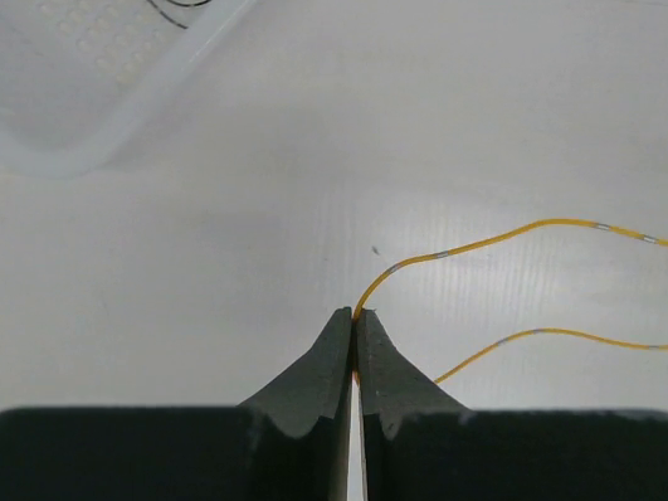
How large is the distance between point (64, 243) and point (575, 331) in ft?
1.12

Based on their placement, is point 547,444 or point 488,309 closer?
point 547,444

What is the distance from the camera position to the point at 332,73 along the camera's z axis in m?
0.31

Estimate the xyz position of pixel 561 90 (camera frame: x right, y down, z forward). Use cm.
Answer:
(14.4, -10.2, 30.6)

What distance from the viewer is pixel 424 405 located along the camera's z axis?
77mm

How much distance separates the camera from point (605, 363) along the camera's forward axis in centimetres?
31.7

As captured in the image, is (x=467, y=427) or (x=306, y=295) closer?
(x=467, y=427)

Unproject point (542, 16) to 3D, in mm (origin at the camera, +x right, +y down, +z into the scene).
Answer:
(131, -146, 304)

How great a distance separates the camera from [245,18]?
12.37 inches

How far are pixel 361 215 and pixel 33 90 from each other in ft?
0.73

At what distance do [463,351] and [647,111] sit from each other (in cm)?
19.4

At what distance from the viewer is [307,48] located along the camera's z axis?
31.3cm

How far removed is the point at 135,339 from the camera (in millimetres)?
334

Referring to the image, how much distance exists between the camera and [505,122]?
30.9 cm

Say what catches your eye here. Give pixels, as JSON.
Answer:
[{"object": "cables", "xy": [559, 222]}]

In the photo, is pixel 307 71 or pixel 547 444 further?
pixel 307 71

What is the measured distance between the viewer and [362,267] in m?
0.32

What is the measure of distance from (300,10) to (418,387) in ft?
0.94
